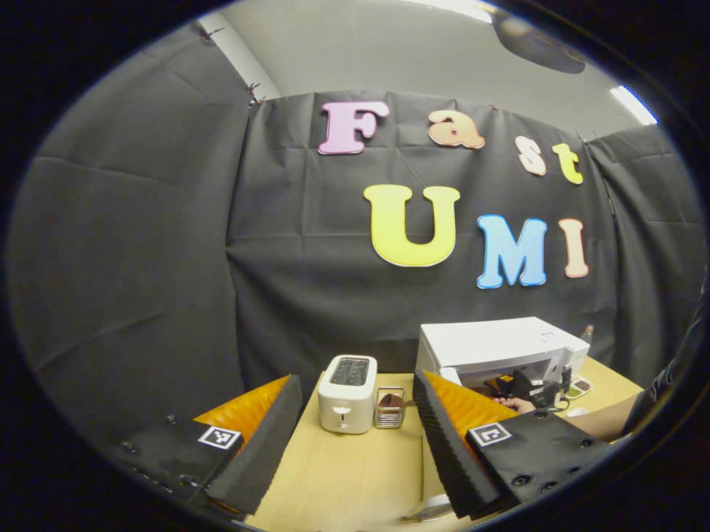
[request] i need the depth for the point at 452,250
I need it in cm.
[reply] Roughly 81cm.
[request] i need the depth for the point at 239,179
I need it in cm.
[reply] Roughly 79cm.
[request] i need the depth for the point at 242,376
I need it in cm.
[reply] Roughly 81cm.
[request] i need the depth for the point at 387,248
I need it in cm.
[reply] Roughly 81cm.
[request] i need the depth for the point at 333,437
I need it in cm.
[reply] Roughly 45cm.
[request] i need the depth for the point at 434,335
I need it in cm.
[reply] Roughly 59cm.
